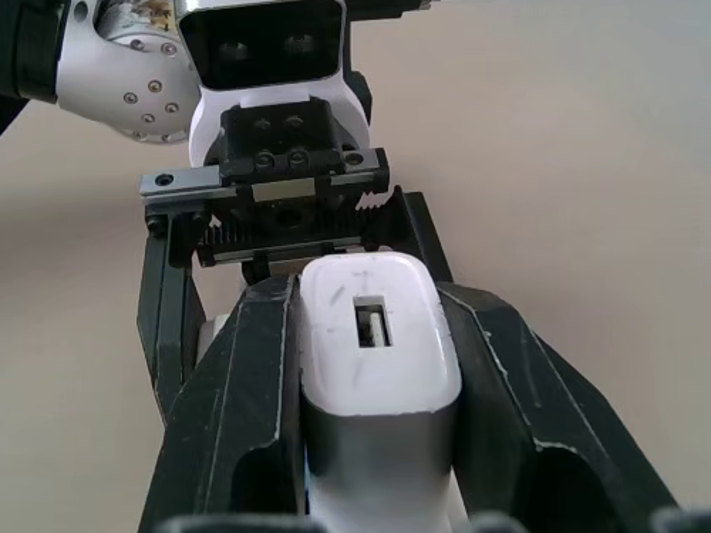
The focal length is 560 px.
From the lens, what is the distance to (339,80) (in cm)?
18.4

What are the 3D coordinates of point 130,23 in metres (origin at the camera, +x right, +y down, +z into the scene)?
(-0.090, -0.098, 0.215)

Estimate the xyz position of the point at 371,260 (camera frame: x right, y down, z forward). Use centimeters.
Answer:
(0.3, -0.1, 9.6)

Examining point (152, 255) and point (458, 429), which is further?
point (152, 255)

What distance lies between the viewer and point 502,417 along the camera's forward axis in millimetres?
66

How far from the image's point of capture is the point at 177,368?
0.437ft

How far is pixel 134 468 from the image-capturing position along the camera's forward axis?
0.158m

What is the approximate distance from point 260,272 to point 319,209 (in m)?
0.031

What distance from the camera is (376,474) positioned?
80 millimetres

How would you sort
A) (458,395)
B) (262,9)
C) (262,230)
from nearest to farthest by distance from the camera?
(458,395), (262,9), (262,230)

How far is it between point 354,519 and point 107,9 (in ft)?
0.725

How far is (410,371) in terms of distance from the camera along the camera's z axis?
0.078m

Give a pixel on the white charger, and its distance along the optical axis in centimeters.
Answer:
(376, 343), 8.3 centimeters

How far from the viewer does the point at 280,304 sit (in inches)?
3.21

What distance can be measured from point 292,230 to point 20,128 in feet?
0.950

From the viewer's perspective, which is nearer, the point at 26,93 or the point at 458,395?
the point at 458,395

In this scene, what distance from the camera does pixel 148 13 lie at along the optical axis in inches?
8.60
